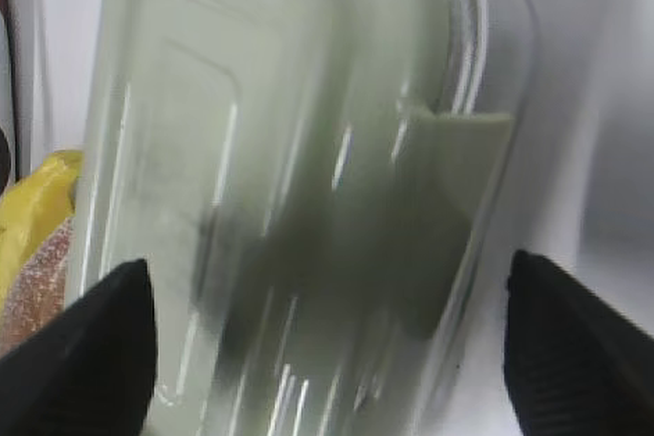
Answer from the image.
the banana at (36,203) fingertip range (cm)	21
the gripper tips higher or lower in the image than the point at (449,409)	higher
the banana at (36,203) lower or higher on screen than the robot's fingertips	higher
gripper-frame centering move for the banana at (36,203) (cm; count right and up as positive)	(-12, -6)
